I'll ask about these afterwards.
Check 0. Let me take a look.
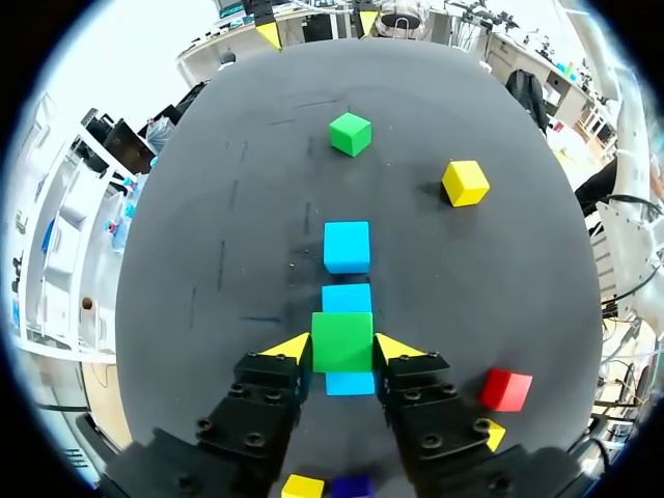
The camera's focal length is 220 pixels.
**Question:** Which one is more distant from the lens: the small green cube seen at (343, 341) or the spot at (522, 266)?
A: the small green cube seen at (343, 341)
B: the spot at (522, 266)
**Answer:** B: the spot at (522, 266)

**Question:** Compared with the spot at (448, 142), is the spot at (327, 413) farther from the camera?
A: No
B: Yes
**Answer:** A: No

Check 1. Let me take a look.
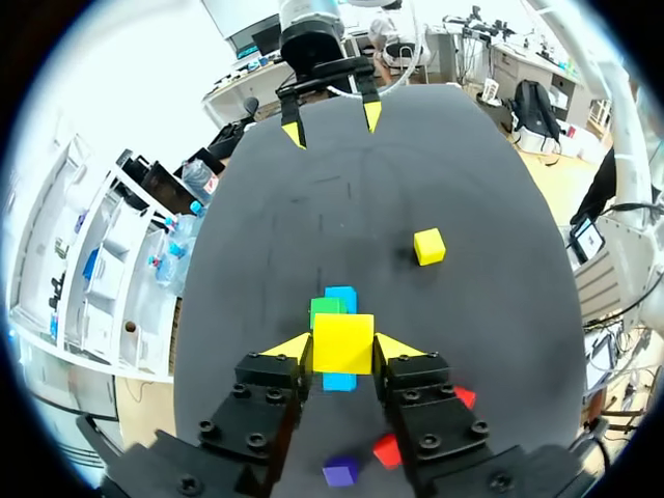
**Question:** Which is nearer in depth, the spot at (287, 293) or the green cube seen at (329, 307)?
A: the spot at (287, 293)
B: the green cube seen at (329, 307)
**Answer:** B: the green cube seen at (329, 307)

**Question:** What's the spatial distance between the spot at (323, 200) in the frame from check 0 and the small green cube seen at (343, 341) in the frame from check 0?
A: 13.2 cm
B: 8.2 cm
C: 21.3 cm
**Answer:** A: 13.2 cm

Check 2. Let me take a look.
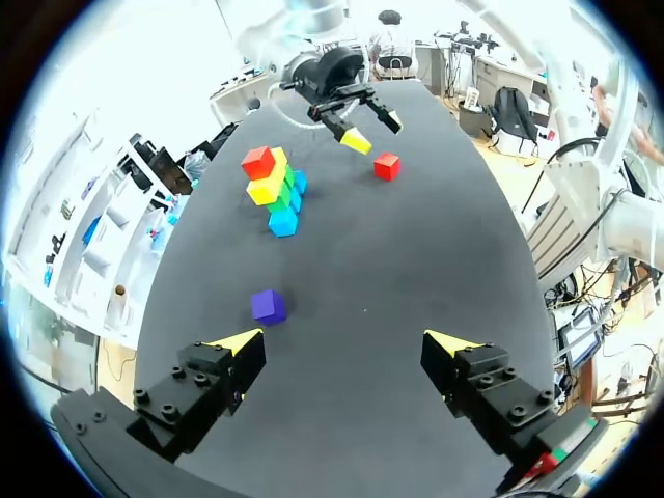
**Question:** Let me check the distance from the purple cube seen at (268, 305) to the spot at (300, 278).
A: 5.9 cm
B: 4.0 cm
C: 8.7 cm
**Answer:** A: 5.9 cm

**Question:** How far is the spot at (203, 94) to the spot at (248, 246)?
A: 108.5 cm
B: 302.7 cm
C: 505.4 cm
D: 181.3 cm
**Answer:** B: 302.7 cm

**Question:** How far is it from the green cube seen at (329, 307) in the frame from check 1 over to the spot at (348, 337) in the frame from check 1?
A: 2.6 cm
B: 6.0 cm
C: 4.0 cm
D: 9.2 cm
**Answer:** D: 9.2 cm

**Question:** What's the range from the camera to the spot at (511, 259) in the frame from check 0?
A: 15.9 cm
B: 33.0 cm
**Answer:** A: 15.9 cm

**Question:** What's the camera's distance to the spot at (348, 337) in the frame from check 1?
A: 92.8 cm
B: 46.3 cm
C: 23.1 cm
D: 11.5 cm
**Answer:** D: 11.5 cm

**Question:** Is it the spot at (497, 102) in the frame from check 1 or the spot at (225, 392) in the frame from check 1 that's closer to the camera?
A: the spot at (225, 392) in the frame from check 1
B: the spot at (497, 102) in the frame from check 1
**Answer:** A: the spot at (225, 392) in the frame from check 1

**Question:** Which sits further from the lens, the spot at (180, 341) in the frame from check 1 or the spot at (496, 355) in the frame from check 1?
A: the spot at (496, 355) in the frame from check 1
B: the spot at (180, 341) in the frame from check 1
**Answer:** B: the spot at (180, 341) in the frame from check 1

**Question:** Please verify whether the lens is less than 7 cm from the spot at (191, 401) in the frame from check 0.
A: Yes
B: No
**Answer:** B: No

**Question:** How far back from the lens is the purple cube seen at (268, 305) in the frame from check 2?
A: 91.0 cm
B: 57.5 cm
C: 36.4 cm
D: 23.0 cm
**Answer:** D: 23.0 cm

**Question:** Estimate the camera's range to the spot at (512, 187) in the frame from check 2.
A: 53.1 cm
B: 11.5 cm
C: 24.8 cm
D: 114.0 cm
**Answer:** D: 114.0 cm

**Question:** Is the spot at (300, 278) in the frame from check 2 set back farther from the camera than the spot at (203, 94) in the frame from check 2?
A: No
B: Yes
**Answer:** A: No

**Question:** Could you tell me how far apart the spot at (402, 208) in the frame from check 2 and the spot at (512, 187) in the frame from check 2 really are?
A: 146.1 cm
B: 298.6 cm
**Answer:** A: 146.1 cm

